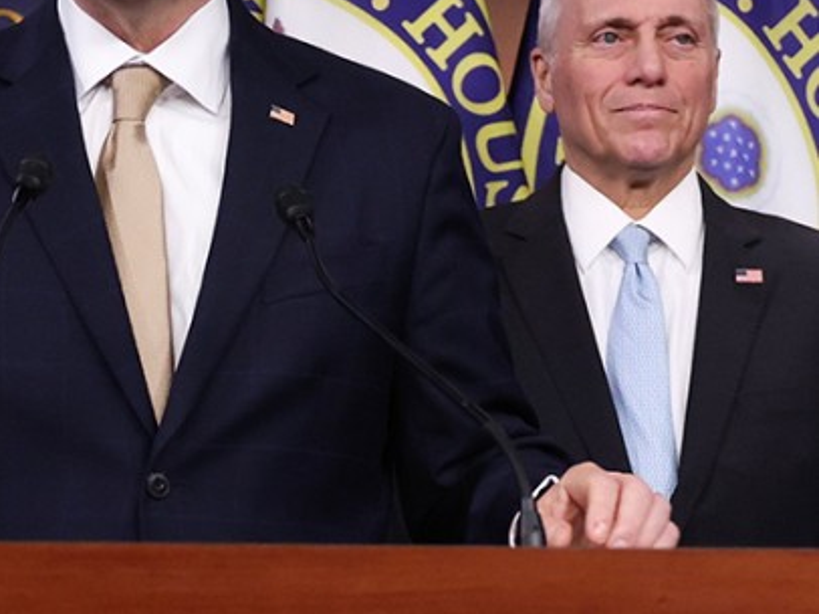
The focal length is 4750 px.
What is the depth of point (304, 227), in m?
3.867
